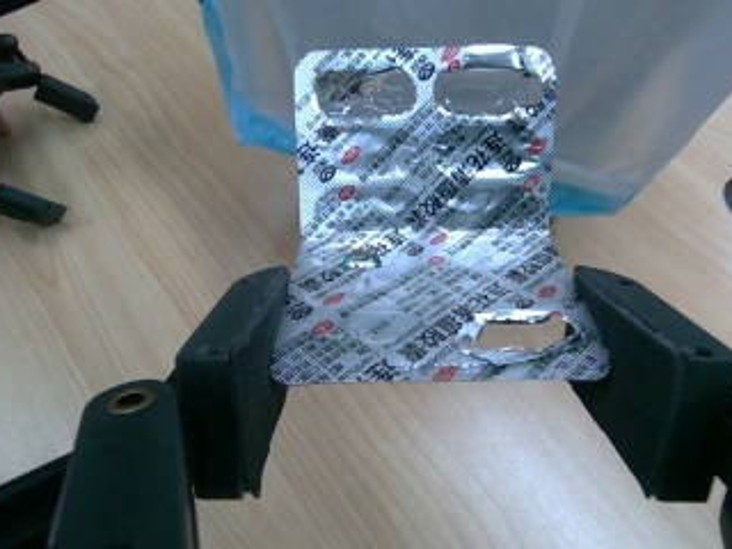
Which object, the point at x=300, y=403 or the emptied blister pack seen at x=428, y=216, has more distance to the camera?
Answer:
The point at x=300, y=403.
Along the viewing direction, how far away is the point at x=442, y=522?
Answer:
0.256 m.
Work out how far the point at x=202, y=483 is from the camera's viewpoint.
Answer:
0.069 m.
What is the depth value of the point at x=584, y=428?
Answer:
0.271 m.
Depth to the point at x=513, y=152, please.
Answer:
0.092 m.
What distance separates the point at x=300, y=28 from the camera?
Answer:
0.163 m.
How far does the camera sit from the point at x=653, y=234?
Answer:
0.324 m.
